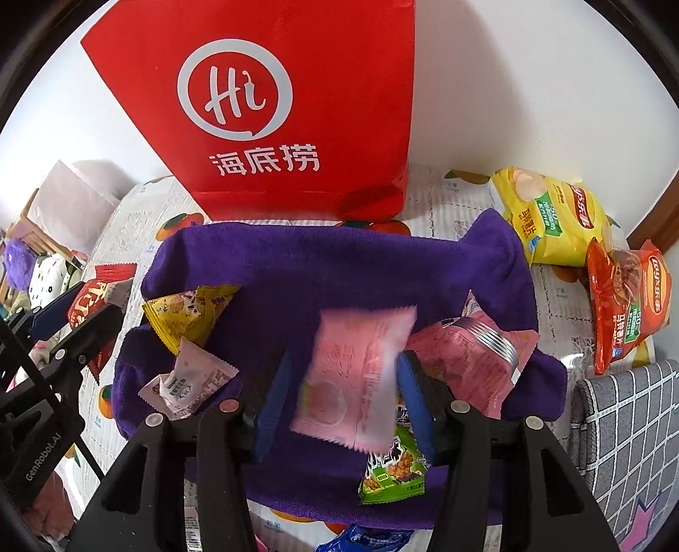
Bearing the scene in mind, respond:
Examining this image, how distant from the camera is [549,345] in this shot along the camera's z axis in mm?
178

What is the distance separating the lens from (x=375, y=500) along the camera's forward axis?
0.118 meters

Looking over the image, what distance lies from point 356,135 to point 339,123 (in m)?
0.014

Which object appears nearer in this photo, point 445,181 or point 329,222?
point 329,222

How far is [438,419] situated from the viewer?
0.224ft

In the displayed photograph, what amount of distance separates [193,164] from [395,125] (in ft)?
0.572

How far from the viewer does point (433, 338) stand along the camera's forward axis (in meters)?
0.157

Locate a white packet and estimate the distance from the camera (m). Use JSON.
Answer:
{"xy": [191, 378], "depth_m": 0.164}

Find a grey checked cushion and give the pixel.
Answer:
[628, 442]

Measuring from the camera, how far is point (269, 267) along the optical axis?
225mm

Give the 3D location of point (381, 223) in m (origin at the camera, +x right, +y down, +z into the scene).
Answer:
(0.037, -0.065, 0.252)

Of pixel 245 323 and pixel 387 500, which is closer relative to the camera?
pixel 387 500

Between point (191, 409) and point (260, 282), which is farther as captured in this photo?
point (260, 282)

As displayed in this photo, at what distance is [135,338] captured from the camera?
17.2 cm

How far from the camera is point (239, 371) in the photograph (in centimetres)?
19.1

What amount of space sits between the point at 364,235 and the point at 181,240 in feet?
0.602

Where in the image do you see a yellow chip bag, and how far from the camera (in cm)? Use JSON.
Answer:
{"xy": [552, 216], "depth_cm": 17.9}

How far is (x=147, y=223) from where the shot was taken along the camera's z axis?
0.296 meters

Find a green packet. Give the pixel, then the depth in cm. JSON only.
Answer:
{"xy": [395, 471], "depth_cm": 11.1}

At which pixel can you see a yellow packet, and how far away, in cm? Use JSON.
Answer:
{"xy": [187, 310], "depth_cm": 16.3}

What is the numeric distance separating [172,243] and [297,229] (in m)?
0.136

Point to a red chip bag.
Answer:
(628, 305)

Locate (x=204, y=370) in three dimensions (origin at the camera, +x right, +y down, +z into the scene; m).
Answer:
(-0.106, 0.062, 0.172)
